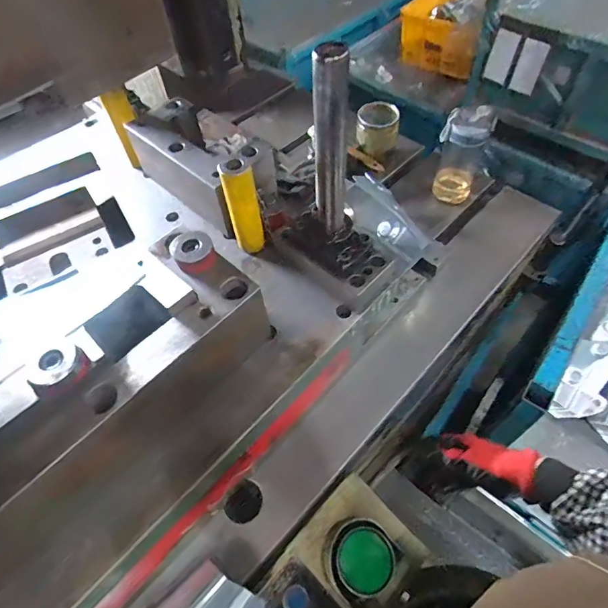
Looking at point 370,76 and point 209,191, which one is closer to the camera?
point 209,191

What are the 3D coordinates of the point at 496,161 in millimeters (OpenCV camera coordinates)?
(804, -598, 1757)

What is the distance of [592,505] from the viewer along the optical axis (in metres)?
0.427

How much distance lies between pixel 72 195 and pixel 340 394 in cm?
59.5

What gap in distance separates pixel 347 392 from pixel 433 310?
0.233 meters

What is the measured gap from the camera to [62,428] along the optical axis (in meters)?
0.392

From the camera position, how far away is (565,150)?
4.811ft

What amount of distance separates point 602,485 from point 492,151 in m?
1.603

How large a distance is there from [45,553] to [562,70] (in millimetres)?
1722

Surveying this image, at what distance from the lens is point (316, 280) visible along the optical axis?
562 mm

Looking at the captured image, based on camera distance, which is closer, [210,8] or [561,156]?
[210,8]

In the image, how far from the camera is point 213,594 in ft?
1.521

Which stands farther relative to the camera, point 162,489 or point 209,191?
point 209,191

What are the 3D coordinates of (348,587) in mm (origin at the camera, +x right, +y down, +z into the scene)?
(50, 321, 504)

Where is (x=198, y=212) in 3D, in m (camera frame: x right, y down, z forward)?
(-0.160, -0.140, 0.638)

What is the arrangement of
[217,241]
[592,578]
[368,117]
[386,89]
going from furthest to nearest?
[386,89], [368,117], [217,241], [592,578]

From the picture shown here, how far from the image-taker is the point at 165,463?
471mm

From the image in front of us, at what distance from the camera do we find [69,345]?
1.257 feet

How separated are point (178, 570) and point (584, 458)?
3.007 feet

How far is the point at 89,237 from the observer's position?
27.93 inches

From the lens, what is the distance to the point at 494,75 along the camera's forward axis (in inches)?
61.66

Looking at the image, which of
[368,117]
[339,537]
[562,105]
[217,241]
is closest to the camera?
[339,537]

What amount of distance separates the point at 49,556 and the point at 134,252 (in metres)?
0.350
